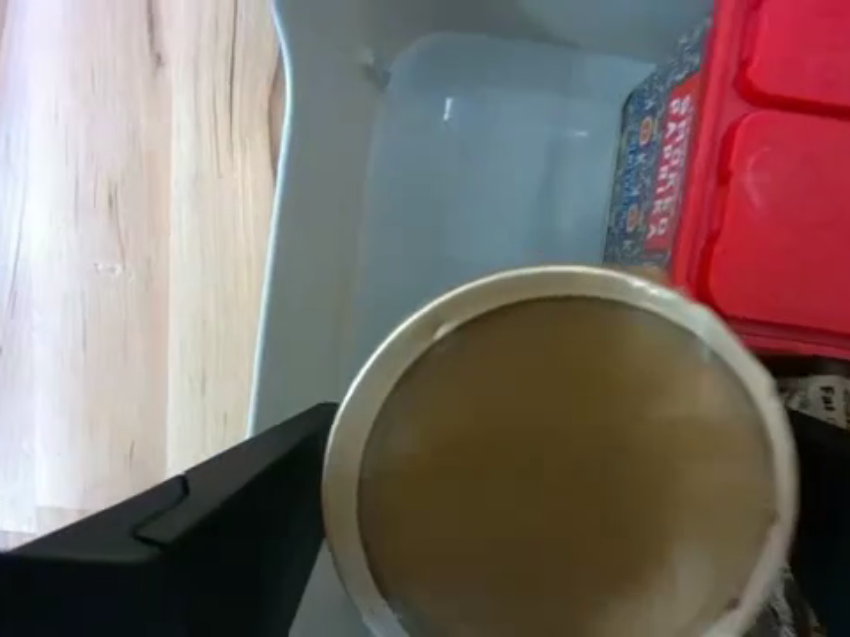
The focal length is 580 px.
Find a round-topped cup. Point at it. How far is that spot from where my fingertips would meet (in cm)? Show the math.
Where the fingertips would meet: pixel (545, 424), depth ≈ 11.0 cm
Round-topped cup: pixel (558, 462), depth ≈ 7.9 cm
Ahead = object depth - fingertip depth = 7.9 - 11.0 = -3.1 cm
Right of the fingertips ≈ -0.1 cm
Down from the fingertips ≈ 0.0 cm
Total distance = √(ahead² + right² + down²) = √((-3.1)² + (-0.1)² + 0.0²) = 3.1 cm
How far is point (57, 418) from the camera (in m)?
0.185
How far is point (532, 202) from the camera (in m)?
0.174
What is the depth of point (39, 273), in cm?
18.0
